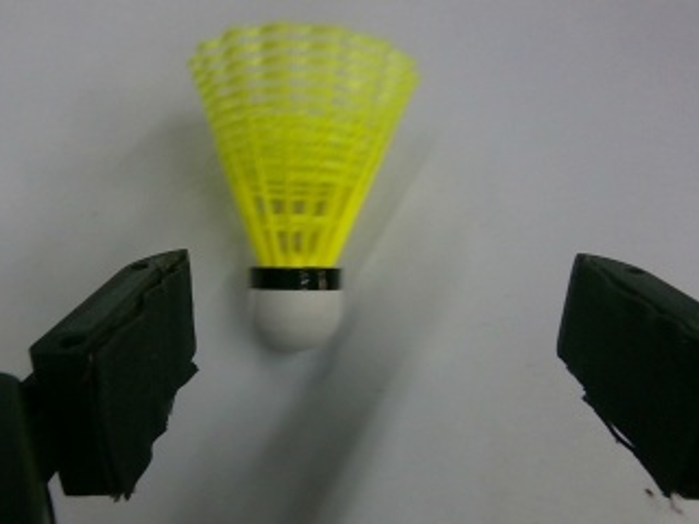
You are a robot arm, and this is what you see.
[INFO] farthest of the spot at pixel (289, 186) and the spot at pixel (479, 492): spot at pixel (479, 492)
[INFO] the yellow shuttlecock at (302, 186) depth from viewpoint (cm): 12.0
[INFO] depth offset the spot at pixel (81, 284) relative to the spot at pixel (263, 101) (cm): 2.4
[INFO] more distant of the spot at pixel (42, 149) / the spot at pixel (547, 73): spot at pixel (547, 73)
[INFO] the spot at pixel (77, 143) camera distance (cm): 14.9
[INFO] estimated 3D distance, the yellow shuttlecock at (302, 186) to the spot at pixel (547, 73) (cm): 13.1
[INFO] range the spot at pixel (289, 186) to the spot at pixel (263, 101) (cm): 2.1
